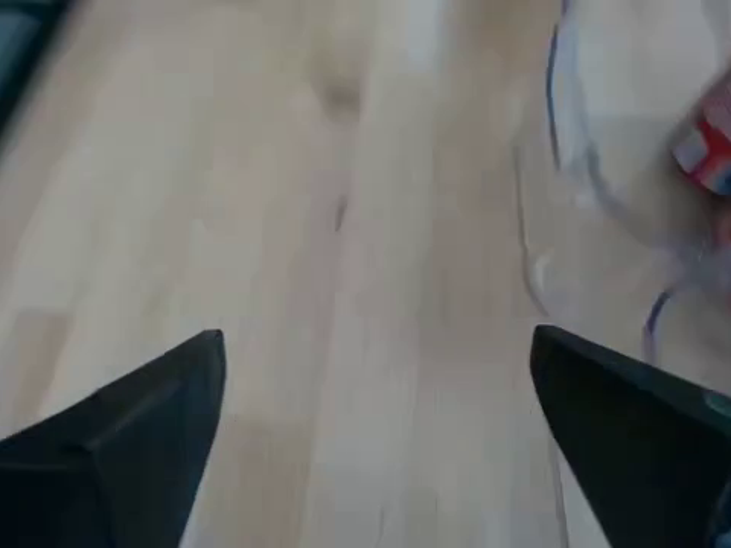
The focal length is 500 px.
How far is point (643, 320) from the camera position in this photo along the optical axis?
0.882 ft

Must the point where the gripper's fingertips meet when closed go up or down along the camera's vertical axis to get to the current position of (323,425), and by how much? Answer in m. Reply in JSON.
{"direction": "down", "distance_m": 0.054}

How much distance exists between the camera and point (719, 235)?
26.2 centimetres

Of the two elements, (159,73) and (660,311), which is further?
(159,73)

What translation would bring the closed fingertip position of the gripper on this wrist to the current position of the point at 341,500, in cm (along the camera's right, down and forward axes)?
(-1.5, 8.5, 11.8)

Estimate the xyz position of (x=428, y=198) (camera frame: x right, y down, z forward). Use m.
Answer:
(0.036, -0.044, 0.292)

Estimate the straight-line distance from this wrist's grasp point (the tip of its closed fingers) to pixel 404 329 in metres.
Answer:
0.152

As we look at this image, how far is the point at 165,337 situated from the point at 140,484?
0.649 feet

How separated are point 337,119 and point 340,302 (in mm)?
122

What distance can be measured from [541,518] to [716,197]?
8.41 inches

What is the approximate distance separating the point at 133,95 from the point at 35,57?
8.0 centimetres

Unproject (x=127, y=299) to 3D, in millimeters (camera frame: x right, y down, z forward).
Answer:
(-128, 14, 259)

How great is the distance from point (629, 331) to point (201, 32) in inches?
12.91

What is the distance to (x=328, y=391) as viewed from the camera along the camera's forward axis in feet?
0.806

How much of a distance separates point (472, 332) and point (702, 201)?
0.538 ft

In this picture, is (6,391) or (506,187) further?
(506,187)

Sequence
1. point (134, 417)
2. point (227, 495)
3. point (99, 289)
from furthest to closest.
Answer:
1. point (99, 289)
2. point (227, 495)
3. point (134, 417)

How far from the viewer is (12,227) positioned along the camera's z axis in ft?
0.890

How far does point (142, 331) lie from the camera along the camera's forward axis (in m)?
0.253

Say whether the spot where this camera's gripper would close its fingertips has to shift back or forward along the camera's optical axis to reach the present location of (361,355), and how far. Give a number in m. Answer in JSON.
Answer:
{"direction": "forward", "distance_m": 0.144}

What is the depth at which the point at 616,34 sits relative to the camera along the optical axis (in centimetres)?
35.4

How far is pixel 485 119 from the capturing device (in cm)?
31.8

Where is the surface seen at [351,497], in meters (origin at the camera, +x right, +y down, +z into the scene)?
(-0.007, 0.103, 0.228)

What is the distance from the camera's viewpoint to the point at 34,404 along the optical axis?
0.772ft

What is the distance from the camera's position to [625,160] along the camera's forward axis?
1.017 feet

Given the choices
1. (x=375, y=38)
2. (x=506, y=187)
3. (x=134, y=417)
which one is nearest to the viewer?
(x=134, y=417)
